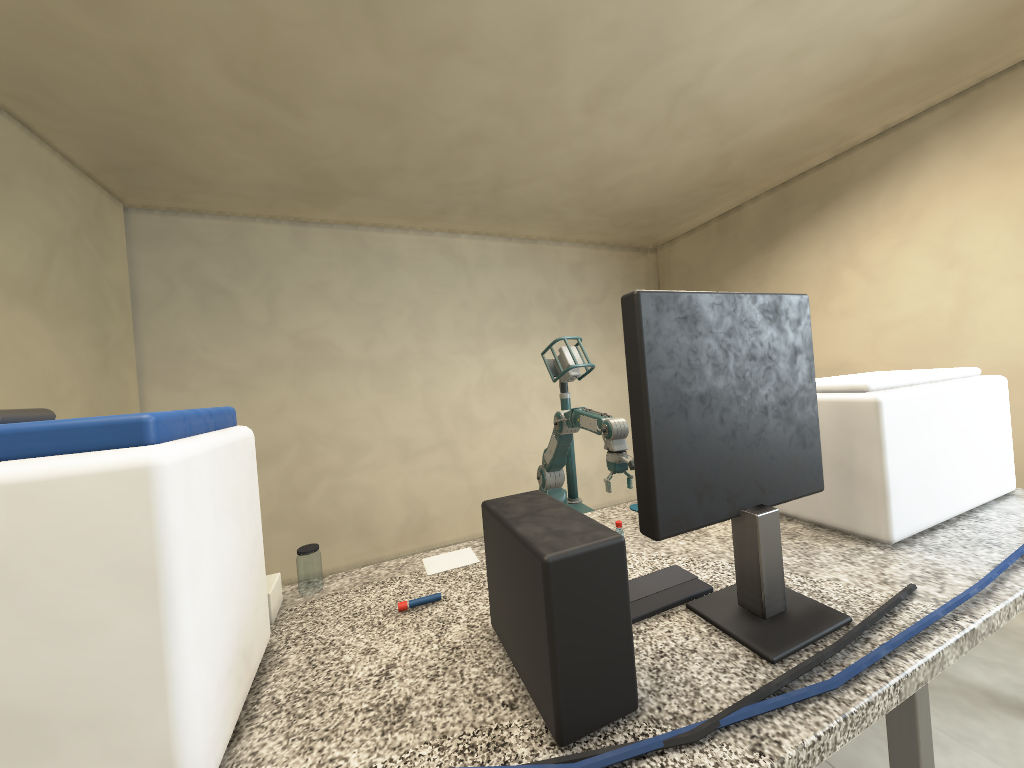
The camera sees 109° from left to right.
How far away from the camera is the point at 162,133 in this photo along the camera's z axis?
1.991m

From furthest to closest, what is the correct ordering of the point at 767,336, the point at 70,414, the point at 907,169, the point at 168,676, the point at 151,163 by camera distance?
the point at 907,169
the point at 151,163
the point at 70,414
the point at 767,336
the point at 168,676

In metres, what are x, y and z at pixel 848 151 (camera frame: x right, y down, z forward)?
(2.468, -1.705, 2.686)

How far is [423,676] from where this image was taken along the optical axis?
782 millimetres

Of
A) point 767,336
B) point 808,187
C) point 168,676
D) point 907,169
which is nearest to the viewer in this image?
point 168,676

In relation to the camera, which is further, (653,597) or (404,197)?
(404,197)

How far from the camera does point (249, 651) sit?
772 millimetres

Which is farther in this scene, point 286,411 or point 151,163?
point 286,411

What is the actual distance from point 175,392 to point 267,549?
1393 mm

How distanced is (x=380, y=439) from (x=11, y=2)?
277.1cm

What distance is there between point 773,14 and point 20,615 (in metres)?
2.840

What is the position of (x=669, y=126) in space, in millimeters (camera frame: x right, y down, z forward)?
(978, -1599, 2274)

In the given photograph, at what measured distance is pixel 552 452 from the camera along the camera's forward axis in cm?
163.4

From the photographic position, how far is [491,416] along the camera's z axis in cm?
365.9

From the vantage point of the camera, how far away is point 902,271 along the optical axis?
2469mm

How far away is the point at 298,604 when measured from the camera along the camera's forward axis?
3.606ft

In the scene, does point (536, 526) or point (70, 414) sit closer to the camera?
point (536, 526)

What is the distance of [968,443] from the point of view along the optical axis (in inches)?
52.82

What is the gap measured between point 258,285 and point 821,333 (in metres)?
4.543

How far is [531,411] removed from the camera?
3823 mm

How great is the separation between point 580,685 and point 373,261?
3.404 m

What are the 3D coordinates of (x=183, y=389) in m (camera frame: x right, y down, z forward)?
(-2.477, 0.041, 2.761)

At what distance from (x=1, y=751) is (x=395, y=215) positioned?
329.0cm
